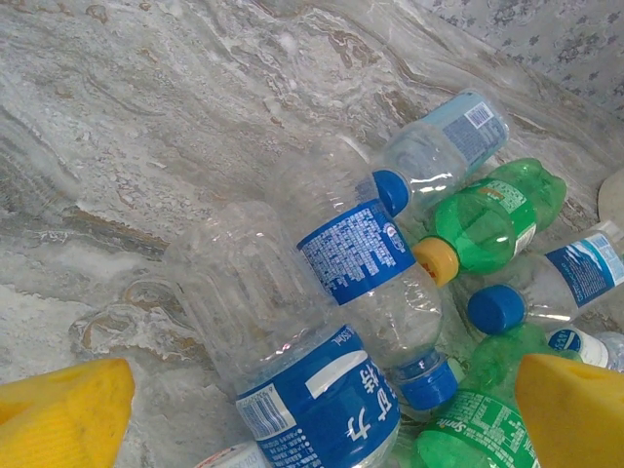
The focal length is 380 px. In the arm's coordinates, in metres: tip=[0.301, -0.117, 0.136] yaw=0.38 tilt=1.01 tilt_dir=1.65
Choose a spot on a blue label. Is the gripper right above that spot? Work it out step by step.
Blue label: pixel (356, 253)
Going straight down, the gripper lands at: (237, 403)
Error right in the image ≈ 0.049 m
Error up in the image ≈ 0.072 m
Image right, in the arm's axes = (cos(yaw), sin(yaw)) = (cos(0.38), sin(0.38)) = (0.929, 0.371)
Image up, in the arm's axes = (-sin(yaw), cos(yaw)) = (-0.371, 0.929)
Move = error right × image right + error up × image up = 0.049 × (0.929, 0.371) + 0.072 × (-0.371, 0.929) = (0.019, 0.085) m
Target = tip + move = (0.301, -0.117) + (0.019, 0.085) = (0.320, -0.032) m
Length of the move = √(0.019² + 0.085²) = 0.087 m
Lined up (within 0.02 m)? 0.087 ≥ 0.02, so no
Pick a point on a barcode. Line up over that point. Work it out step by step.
Barcode: pixel (263, 409)
Going straight down, the gripper lands at: (237, 403)
Error right in the image ≈ 0.008 m
Error up in the image ≈ -0.003 m
Image right, in the arm's axes = (cos(yaw), sin(yaw)) = (cos(0.38), sin(0.38)) = (0.929, 0.371)
Image up, in the arm's axes = (-sin(yaw), cos(yaw)) = (-0.371, 0.929)
Move = error right × image right + error up × image up = 0.008 × (0.929, 0.371) + (-0.003) × (-0.371, 0.929) = (0.009, 0.000) m
Target = tip + move = (0.301, -0.117) + (0.009, 0.000) = (0.310, -0.117) m
Length of the move = √(0.009² + 0.000²) = 0.009 m
Lined up before the move (within 0.02 m)? 0.009 < 0.02, so yes
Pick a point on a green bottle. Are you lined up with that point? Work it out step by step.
Green bottle: pixel (490, 219)
Going straight down, the gripper lands at: (237, 403)
Error right in the image ≈ 0.147 m
Error up in the image ≈ 0.111 m
Image right, in the arm's axes = (cos(yaw), sin(yaw)) = (cos(0.38), sin(0.38)) = (0.929, 0.371)
Image up, in the arm's axes = (-sin(yaw), cos(yaw)) = (-0.371, 0.929)
Move = error right × image right + error up × image up = 0.147 × (0.929, 0.371) + 0.111 × (-0.371, 0.929) = (0.095, 0.158) m
Target = tip + move = (0.301, -0.117) + (0.095, 0.158) = (0.396, 0.041) m
Length of the move = √(0.095² + 0.158²) = 0.184 m
Lined up (within 0.02 m)? 0.184 ≥ 0.02, so no
